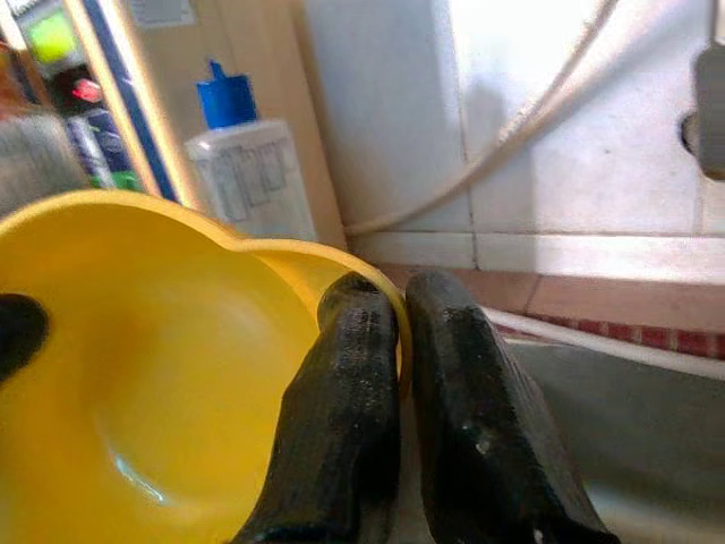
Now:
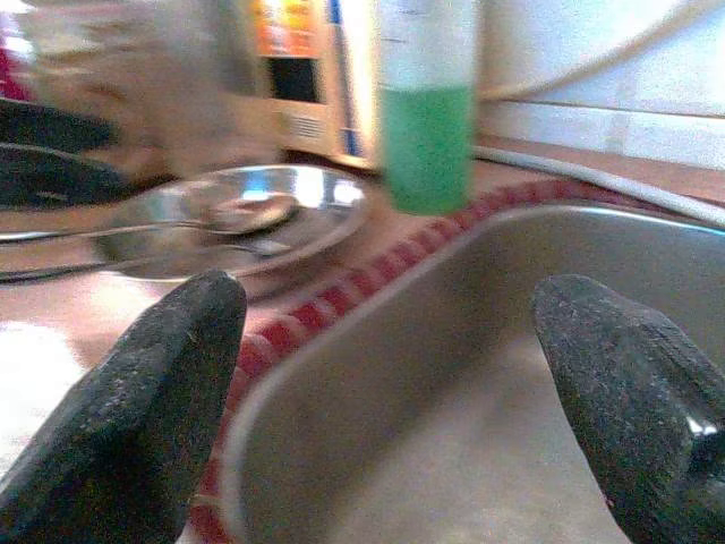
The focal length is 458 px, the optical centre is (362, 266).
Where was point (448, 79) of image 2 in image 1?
hidden
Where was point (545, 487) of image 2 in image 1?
out of view
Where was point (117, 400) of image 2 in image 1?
on the gripper
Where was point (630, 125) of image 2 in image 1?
[483, 244]
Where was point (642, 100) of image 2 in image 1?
[486, 224]
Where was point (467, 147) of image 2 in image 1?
hidden
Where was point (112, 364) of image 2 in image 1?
on the gripper
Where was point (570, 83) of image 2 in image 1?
[424, 213]
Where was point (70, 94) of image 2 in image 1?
out of view
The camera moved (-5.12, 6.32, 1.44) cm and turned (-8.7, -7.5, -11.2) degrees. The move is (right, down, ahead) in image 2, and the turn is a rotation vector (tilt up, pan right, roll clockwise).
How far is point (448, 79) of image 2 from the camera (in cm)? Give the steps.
Same point in image 1: hidden, so can't triangulate
Estimated depth ≈ 27.8 cm
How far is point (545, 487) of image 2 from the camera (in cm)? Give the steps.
Same point in image 1: out of view, so can't triangulate
Estimated depth ≈ 30.8 cm
